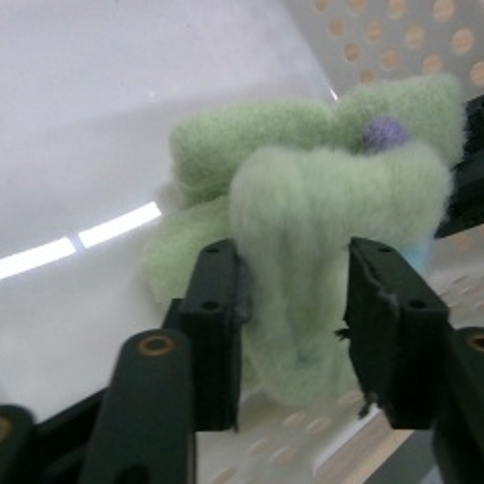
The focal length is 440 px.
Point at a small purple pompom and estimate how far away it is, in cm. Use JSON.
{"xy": [386, 136], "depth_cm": 11.0}
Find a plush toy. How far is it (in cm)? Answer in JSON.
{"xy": [357, 162], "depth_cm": 10.1}
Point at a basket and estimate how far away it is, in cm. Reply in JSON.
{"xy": [11, 101], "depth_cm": 16.2}
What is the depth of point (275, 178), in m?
0.09
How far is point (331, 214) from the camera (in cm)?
9.7
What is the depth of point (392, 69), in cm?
20.4
